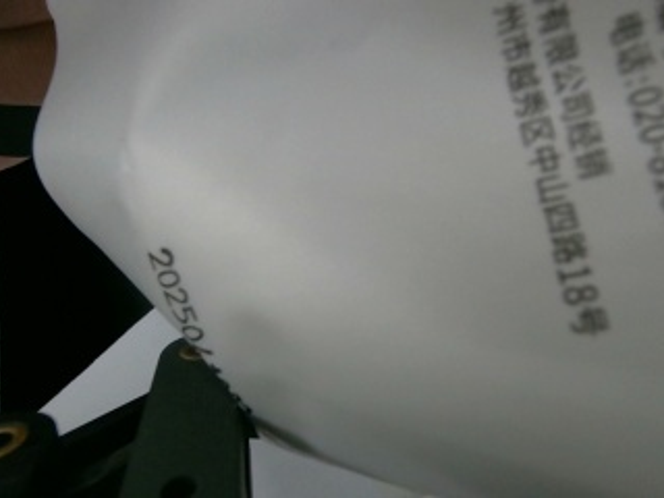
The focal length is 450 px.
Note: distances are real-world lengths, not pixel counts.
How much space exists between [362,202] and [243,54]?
0.100ft

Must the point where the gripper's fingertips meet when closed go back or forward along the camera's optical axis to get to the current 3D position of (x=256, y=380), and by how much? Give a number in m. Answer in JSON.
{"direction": "back", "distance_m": 0.035}

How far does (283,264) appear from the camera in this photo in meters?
0.069

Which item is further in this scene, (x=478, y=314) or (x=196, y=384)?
(x=196, y=384)

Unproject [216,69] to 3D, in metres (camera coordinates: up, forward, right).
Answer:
(0.028, 0.073, -0.018)

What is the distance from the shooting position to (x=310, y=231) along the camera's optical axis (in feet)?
0.221

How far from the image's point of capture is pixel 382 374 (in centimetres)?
6.5

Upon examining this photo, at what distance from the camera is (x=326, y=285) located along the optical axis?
67 mm

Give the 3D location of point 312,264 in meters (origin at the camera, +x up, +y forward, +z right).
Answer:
(-0.002, 0.067, -0.003)

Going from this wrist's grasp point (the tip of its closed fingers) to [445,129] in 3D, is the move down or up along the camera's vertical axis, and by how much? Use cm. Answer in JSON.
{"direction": "up", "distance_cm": 2.4}

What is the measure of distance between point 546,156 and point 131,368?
329 mm

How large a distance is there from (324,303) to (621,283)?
39 mm

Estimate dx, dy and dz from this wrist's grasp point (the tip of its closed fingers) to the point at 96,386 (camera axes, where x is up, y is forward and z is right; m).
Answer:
(-0.090, 0.219, -0.183)

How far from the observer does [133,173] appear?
0.077 m

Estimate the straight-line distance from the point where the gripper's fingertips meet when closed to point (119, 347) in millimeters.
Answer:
312

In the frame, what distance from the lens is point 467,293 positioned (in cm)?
5.9

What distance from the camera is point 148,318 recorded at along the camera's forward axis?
0.363 m

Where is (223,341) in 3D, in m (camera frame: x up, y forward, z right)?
(-0.016, 0.077, -0.018)

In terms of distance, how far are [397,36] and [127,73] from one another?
48 millimetres

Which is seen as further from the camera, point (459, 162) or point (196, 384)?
point (196, 384)

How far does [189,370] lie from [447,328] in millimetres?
50

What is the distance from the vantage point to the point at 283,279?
0.069 meters

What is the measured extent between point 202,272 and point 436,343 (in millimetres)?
39

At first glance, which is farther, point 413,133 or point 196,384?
point 196,384

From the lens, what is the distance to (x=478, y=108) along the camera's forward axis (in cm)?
5.8
